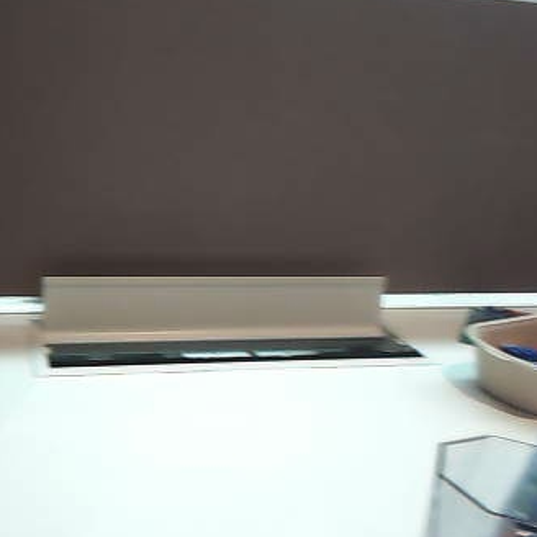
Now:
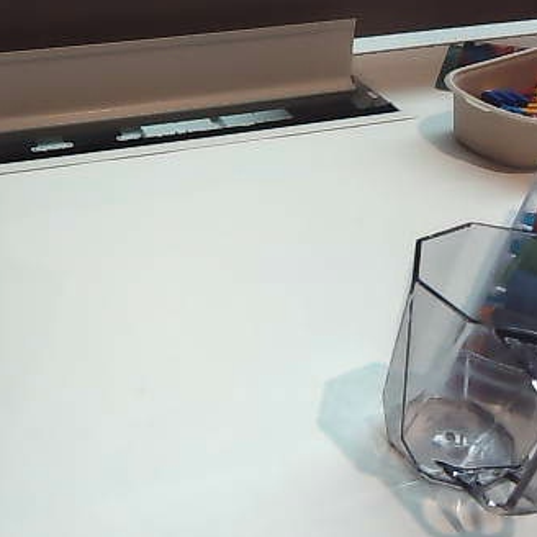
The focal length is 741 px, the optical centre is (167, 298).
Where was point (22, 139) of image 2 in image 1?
[83, 350]
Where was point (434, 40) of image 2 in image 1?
[457, 302]
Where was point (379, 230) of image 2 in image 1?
[406, 456]
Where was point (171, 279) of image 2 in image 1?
[209, 479]
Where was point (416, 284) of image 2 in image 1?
[440, 480]
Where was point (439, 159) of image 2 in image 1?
[463, 401]
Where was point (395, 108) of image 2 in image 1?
[420, 354]
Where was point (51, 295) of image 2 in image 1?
[97, 483]
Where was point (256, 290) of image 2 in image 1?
[289, 497]
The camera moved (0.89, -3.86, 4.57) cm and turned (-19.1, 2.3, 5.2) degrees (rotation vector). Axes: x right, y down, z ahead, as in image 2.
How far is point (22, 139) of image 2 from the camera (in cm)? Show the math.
In image 1: (83, 350)
Lens distortion: small
Corrected for the turn = (83, 350) rotated by (19.1, -2.3, -5.2) degrees = (43, 107)
Disparity in y = 107 - 139 = -32 px
Pixels from centre = 107 - 298 = -191 px
Depth = (focal length × move down - pixels from centre × move ahead) / disparity = (741 × (-3.86) - (-191) × 4.57) / (-32) = (-2860.26 - (-872.87)) / (-32) = -1987.39 / (-32) = 62.1 cm
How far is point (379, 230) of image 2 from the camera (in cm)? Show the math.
In image 1: (406, 456)
Lens distortion: small
Corrected for the turn = (406, 456) rotated by (19.1, -2.3, -5.2) degrees = (373, 186)
Disparity in y = 186 - 230 = -44 px
Pixels from centre = 186 - 298 = -112 px
Depth = (focal length × move down - pixels from centre × move ahead) / disparity = (741 × (-3.86) - (-112) × 4.57) / (-44) = (-2860.26 - (-511.84)) / (-44) = -2348.42 / (-44) = 53.4 cm
